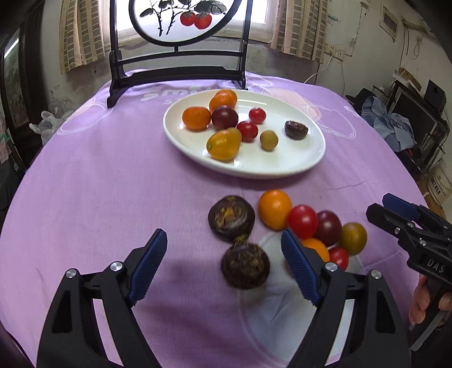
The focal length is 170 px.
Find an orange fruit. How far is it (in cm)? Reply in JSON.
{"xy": [275, 205], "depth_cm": 15.7}
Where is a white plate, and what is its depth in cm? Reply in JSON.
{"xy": [291, 157], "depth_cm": 23.8}
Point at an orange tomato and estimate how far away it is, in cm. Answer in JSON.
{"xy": [311, 243], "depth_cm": 13.1}
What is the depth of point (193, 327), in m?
0.106
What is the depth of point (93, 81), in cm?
75.2
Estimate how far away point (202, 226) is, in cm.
16.8
